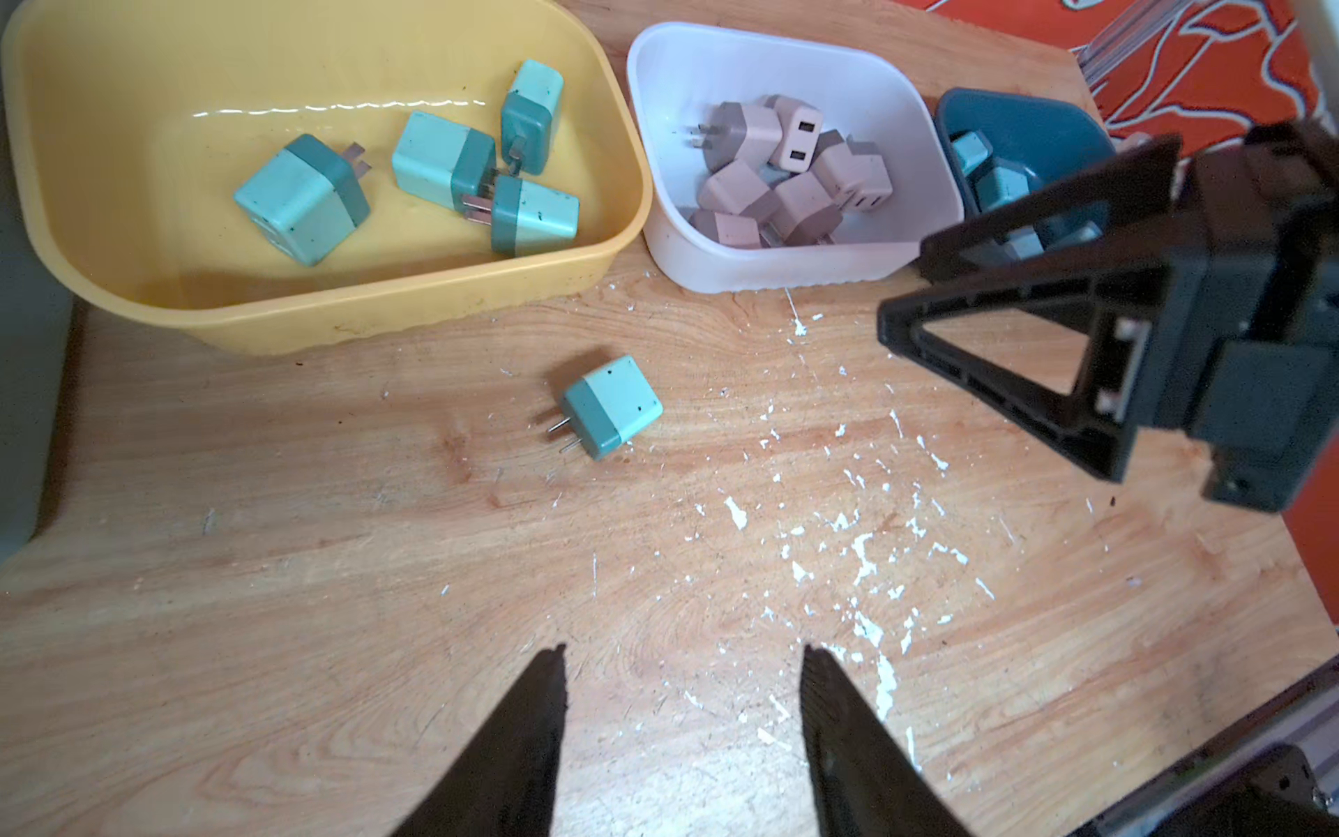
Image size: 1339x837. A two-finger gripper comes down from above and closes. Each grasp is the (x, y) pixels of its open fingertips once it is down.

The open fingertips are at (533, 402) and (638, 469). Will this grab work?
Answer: Yes

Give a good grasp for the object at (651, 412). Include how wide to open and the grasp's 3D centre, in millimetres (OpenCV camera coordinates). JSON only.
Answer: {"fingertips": [[571, 370], [630, 463]], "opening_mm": 62, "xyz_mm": [-44, 6, 276]}

